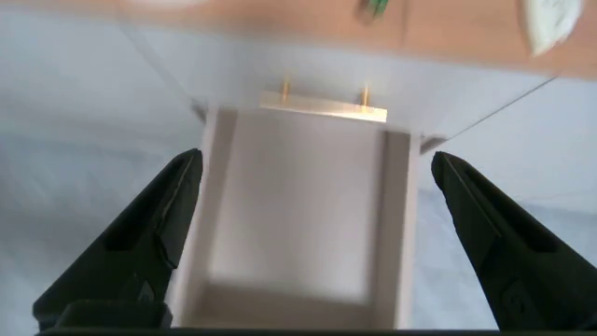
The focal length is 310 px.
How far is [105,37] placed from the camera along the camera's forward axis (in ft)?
1.006

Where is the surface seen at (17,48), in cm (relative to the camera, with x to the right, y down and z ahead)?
(-33.0, -13.9, 35.7)

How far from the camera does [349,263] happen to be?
1.999ft

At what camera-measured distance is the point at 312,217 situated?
24.44 inches

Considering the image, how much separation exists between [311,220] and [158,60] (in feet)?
1.327

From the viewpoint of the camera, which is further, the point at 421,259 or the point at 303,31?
the point at 421,259

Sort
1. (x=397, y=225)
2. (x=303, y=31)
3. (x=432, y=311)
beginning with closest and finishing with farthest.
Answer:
1. (x=303, y=31)
2. (x=397, y=225)
3. (x=432, y=311)

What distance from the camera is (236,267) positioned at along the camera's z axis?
23.66 inches

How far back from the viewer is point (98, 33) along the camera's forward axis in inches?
11.82

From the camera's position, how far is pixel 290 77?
1.148ft

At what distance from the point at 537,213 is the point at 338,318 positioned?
824 millimetres

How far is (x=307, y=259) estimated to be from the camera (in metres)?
0.609

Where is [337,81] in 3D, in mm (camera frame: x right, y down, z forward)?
(45, -97, 350)

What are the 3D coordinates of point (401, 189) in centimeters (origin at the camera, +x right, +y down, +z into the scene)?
(17.7, 3.8, 52.3)

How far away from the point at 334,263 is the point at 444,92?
390 mm

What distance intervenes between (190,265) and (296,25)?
396 mm

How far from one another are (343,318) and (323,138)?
36.1cm

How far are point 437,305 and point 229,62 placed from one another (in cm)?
96.8

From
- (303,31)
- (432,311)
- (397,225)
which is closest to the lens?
(303,31)

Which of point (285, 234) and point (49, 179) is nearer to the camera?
point (285, 234)

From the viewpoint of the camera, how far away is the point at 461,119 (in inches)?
16.80

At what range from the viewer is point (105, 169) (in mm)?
996
